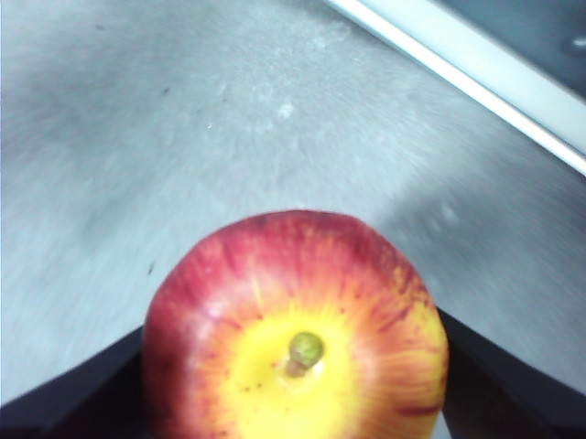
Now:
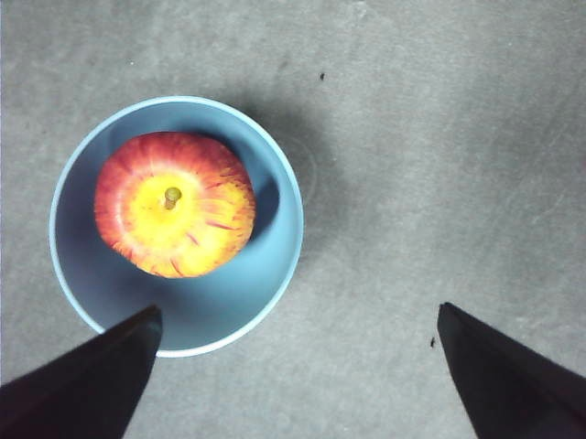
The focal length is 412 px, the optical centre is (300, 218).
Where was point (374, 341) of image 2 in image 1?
out of view
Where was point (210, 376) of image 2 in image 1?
out of view
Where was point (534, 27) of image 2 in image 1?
out of view
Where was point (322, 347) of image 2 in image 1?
out of view
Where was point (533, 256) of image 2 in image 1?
out of view
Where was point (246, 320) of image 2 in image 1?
out of view
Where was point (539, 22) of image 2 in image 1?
out of view
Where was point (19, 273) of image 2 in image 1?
out of view
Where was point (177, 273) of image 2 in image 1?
out of view
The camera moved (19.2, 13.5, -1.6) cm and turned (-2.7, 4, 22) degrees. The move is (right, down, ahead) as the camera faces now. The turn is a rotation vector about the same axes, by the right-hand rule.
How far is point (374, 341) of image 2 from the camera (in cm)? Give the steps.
Same point in image 1: out of view, so can't triangulate
Depth by eye ≈ 23.3 cm
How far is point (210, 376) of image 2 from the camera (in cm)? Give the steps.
Same point in image 1: out of view, so can't triangulate
Depth by eye ≈ 24.0 cm
